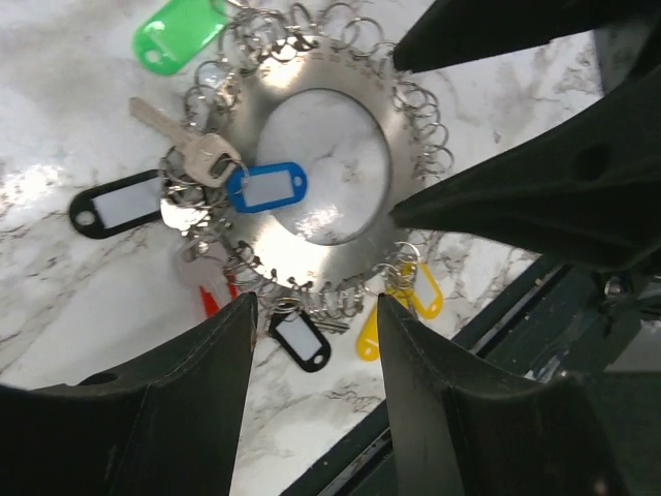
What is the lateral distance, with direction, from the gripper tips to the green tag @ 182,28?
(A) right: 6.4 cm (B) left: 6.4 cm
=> B
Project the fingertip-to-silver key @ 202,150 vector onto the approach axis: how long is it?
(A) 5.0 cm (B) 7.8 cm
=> B
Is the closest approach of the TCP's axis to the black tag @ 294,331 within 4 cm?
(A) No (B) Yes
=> A
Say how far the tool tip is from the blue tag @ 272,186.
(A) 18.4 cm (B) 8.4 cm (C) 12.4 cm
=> B
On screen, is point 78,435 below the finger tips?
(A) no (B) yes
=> B
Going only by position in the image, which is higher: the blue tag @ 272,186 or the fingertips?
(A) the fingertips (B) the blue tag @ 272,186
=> B
